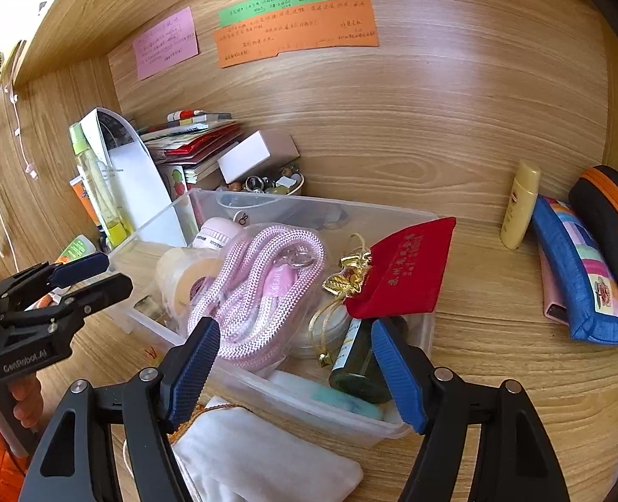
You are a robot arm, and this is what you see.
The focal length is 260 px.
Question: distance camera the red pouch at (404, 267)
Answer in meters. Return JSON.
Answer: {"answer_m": 0.147}

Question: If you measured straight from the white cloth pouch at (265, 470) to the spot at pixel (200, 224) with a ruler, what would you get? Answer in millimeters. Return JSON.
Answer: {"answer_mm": 268}

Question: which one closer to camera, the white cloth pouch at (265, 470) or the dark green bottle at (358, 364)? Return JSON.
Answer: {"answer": "white cloth pouch"}

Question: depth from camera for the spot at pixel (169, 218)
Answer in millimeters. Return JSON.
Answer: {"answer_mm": 249}

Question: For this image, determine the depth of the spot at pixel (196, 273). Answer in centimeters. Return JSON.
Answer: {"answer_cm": 17.8}

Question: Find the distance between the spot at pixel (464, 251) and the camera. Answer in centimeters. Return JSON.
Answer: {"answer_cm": 25.3}

